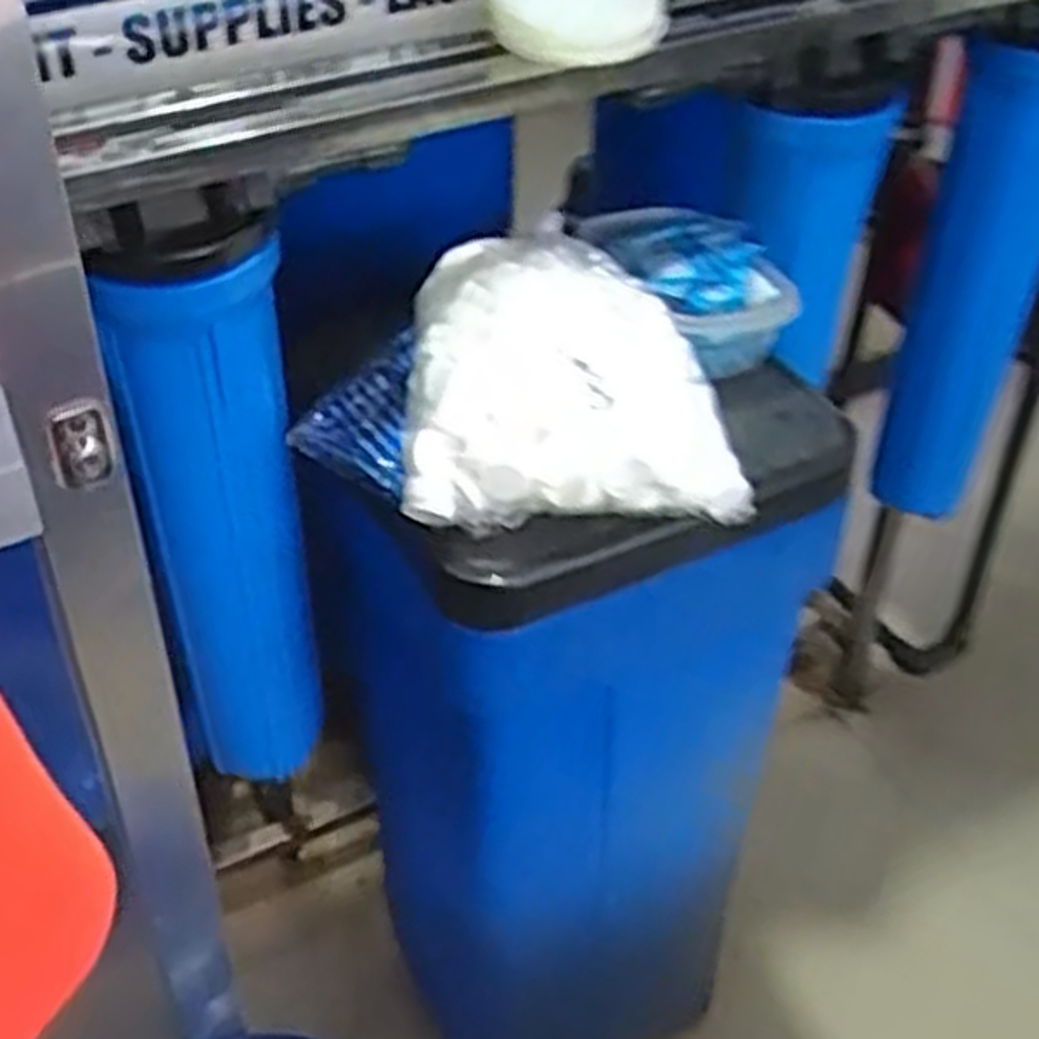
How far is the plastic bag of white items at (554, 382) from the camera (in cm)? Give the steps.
Endpoints: (399, 485), (751, 485)
Physical size ≈ 22.8 cm
Size in pixels = 751 - 399 = 352 px
Focal length ≈ 1240 px
Distance from the camera = focal length × physical size / size in pixels = 1240 × 22.8 / 352 = 80.3 cm
